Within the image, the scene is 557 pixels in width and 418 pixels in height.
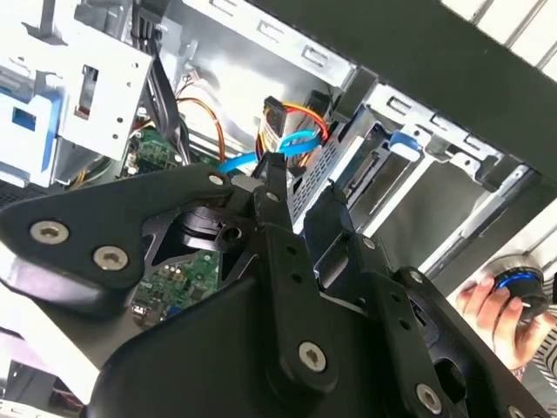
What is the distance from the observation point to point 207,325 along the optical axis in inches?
2.64

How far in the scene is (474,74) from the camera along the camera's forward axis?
0.497 ft

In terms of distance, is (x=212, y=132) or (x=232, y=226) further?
(x=212, y=132)

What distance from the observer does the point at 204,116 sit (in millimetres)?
334

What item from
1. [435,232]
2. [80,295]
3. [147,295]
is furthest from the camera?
[147,295]

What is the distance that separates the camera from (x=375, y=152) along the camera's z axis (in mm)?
198

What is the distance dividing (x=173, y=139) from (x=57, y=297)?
0.218m

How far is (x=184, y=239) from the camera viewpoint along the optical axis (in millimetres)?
105

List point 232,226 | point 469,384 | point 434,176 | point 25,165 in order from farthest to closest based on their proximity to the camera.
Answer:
1. point 434,176
2. point 25,165
3. point 232,226
4. point 469,384

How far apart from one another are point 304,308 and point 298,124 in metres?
0.280

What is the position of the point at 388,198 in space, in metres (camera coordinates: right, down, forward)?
(0.068, -0.006, 0.210)

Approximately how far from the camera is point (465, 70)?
150 mm

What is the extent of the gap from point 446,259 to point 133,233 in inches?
7.63

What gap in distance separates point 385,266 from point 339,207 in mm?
32

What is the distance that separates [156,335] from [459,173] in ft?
0.811

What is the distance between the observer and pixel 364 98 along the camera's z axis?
164mm

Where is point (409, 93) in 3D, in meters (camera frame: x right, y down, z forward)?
(0.060, -0.052, 0.156)

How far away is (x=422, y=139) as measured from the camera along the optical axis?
0.602 feet

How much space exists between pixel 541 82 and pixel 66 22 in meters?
0.216

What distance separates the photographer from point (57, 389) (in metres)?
0.321

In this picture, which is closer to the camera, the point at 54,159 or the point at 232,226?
the point at 232,226

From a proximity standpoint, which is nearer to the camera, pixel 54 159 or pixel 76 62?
pixel 76 62

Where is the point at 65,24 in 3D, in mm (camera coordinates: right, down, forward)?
(-96, -83, 156)
